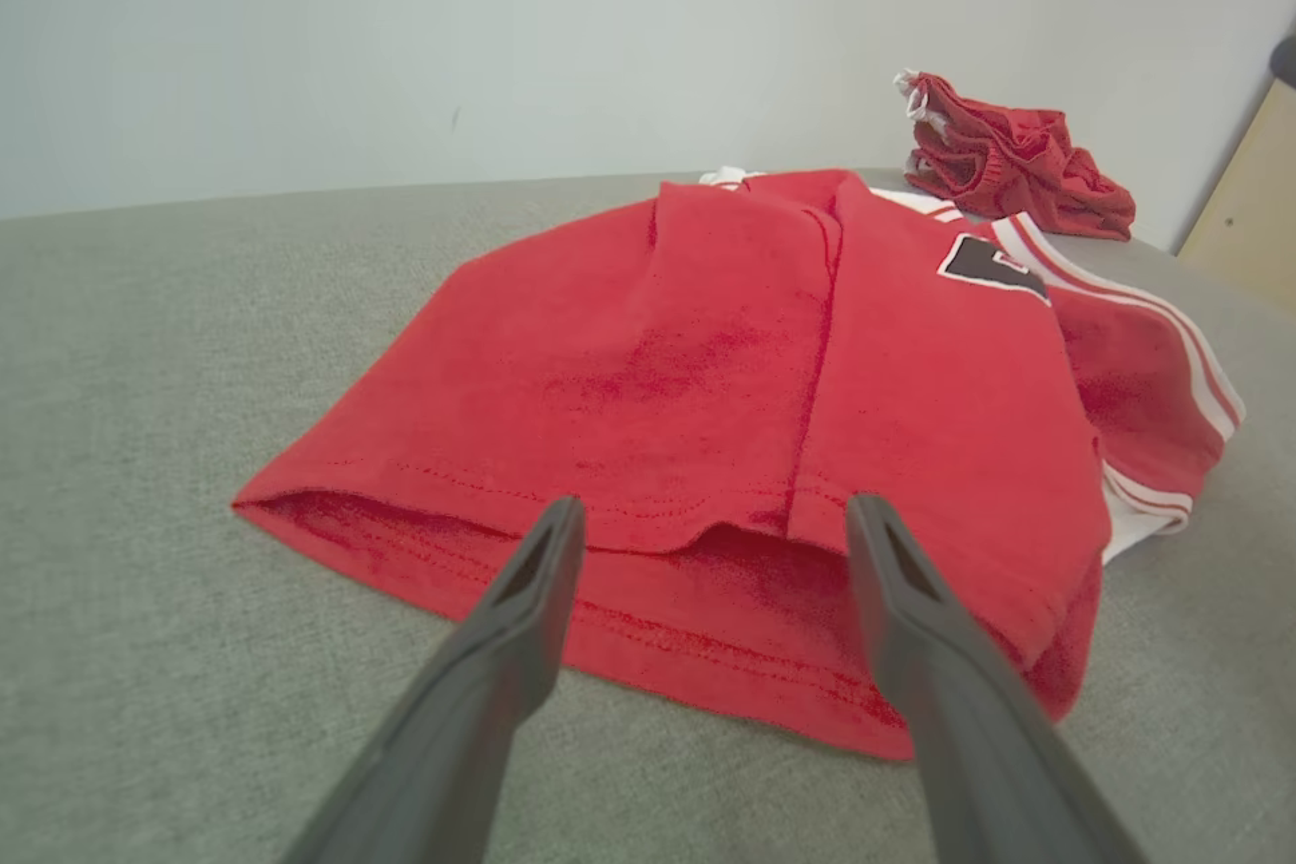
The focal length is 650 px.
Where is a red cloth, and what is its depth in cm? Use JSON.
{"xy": [997, 162], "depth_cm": 42.8}
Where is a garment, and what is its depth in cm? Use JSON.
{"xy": [765, 345], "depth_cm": 21.3}
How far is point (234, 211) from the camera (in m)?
0.291
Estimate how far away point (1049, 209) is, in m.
0.442
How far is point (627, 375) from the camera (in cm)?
21.1
